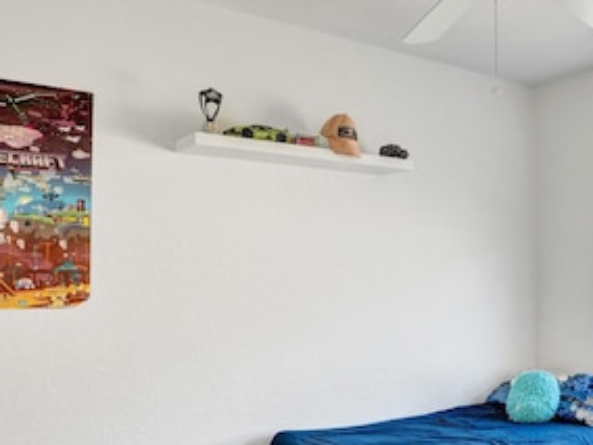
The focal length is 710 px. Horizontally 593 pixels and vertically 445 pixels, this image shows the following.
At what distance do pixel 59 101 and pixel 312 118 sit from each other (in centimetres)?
119

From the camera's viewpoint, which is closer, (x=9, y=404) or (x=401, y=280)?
(x=9, y=404)

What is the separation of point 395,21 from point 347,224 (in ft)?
3.43

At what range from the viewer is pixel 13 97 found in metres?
3.04

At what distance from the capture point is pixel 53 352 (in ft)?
9.95

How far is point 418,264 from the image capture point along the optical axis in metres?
4.00

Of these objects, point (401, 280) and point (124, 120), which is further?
point (401, 280)

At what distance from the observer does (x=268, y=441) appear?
3.44m

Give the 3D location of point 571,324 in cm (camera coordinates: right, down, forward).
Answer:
(172, 64, 421)

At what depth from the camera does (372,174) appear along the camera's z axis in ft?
12.7

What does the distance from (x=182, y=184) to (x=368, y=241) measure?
105 cm

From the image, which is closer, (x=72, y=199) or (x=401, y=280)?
(x=72, y=199)

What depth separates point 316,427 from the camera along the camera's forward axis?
3580 millimetres

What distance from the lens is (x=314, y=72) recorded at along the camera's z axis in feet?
12.3

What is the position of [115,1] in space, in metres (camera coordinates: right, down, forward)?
(-0.74, -0.93, 3.27)

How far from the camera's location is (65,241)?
309cm

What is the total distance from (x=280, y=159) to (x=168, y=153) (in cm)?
53

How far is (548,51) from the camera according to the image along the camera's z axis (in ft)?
12.6

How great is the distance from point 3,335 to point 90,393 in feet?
1.36

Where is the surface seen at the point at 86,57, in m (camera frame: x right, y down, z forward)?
(-0.85, -0.68, 3.21)

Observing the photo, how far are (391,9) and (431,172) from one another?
105cm
